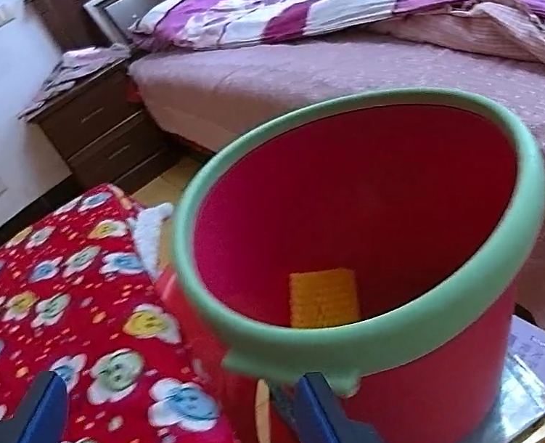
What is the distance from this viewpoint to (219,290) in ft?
0.995

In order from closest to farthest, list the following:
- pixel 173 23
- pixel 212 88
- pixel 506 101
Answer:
pixel 506 101
pixel 212 88
pixel 173 23

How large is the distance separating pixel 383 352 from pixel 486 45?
613 millimetres

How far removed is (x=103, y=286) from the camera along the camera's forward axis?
0.312 meters

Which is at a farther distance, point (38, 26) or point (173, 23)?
point (38, 26)

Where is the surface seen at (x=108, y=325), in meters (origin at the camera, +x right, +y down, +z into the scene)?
(-0.105, 0.067, 0.271)

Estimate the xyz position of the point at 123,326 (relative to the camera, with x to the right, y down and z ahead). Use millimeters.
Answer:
(-93, 66, 265)

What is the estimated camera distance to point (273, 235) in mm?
395

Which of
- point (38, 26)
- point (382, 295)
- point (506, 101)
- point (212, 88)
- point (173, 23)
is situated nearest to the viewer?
point (382, 295)

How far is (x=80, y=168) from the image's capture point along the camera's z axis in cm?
166.5

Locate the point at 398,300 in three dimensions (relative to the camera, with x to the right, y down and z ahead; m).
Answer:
(0.132, 0.078, 0.446)

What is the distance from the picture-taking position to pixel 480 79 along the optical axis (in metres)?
0.588

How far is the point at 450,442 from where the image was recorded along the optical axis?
327mm

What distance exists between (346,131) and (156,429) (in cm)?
28.1

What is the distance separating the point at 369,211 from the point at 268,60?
713mm

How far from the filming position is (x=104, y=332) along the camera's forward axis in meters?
0.269

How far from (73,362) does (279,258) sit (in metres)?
0.207

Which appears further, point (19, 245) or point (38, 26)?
point (38, 26)

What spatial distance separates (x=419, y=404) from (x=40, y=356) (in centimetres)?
26.5

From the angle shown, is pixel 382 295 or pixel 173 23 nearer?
pixel 382 295

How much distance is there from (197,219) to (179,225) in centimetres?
1.8

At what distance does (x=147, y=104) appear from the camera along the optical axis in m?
1.661

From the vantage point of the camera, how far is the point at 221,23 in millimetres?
1359
